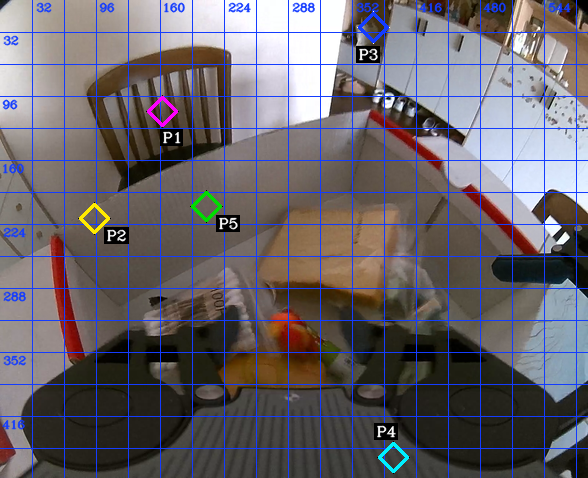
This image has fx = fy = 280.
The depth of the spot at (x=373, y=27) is 1884 mm.
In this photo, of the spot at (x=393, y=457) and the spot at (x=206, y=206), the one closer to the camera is the spot at (x=393, y=457).
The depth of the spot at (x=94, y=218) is 136 mm.
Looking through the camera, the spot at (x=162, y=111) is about 741 mm away.
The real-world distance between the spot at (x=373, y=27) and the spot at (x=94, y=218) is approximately 2816 mm.
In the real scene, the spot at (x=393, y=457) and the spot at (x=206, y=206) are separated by 187 mm, point to point.
